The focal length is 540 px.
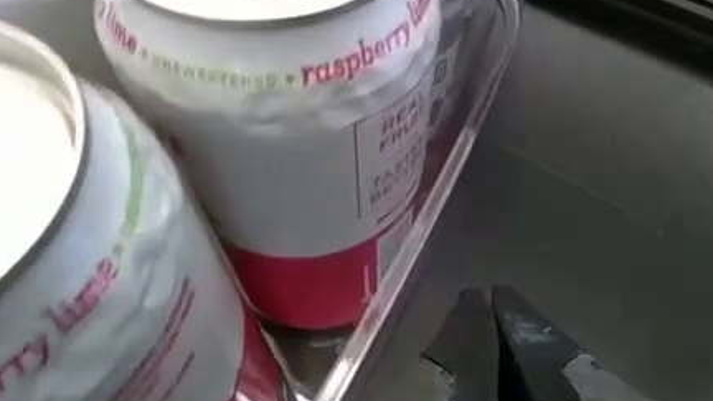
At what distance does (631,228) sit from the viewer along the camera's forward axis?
20.3 cm

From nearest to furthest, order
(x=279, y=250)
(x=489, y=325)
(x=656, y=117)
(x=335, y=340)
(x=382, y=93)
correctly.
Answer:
(x=489, y=325) → (x=382, y=93) → (x=279, y=250) → (x=335, y=340) → (x=656, y=117)

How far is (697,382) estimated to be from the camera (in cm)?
16.8

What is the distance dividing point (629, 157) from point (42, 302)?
0.718 feet

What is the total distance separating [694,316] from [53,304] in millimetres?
197

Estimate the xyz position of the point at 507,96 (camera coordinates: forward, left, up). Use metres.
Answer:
(0.246, -0.071, 0.049)

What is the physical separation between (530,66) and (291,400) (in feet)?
0.618

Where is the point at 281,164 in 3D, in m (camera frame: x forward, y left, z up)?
(0.123, 0.016, 0.008)

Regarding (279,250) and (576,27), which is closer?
(279,250)

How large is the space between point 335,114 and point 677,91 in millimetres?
210

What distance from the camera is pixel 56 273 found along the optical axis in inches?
3.49

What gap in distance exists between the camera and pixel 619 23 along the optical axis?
0.274 metres

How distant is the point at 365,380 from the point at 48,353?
106 mm

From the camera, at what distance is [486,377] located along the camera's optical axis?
0.071 m

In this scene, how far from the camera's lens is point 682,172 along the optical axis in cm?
21.8

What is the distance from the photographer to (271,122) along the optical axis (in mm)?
115

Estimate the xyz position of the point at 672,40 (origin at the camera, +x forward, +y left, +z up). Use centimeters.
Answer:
(26.6, -16.7, 8.5)

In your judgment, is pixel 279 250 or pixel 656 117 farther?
pixel 656 117

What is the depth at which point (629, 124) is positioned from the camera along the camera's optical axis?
0.234 meters

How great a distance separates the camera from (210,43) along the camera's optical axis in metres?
0.109

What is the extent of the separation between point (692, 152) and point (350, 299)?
6.67 inches

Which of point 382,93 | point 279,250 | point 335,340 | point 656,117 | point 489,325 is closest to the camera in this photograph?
point 489,325

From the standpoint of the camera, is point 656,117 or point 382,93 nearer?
point 382,93
